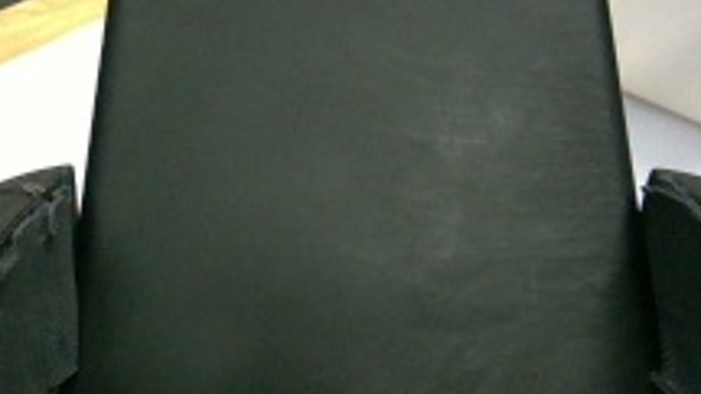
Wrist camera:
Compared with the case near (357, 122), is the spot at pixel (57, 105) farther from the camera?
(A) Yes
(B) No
A
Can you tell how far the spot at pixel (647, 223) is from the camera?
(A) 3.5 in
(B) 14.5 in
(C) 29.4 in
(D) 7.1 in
A
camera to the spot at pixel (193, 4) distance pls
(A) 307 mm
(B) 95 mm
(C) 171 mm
B
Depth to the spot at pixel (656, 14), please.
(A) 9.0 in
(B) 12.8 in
B
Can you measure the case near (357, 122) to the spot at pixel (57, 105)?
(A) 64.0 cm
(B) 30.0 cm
B
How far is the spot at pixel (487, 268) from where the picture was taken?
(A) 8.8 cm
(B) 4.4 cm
A
